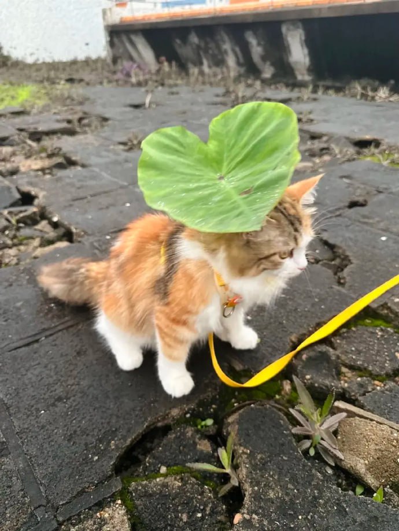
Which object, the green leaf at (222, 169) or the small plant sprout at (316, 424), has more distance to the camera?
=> the small plant sprout
